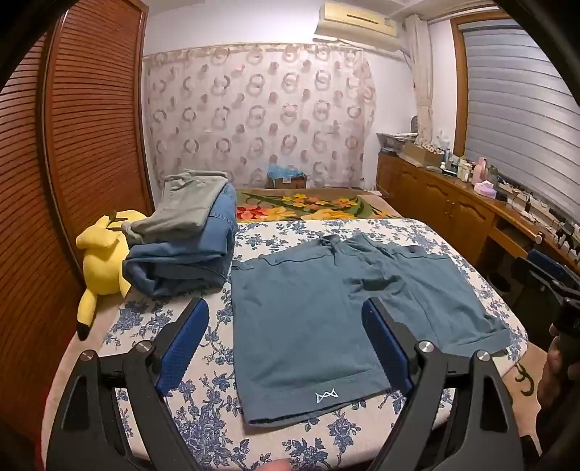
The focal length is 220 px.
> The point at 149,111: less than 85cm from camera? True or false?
false
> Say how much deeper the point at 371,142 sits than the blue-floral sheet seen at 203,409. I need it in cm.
191.8
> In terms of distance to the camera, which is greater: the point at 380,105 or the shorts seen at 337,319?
point at 380,105
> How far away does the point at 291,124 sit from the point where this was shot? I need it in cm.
194.3
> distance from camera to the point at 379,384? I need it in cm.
19.0
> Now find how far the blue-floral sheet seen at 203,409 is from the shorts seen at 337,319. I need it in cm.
19.7
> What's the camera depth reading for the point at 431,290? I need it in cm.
31.0
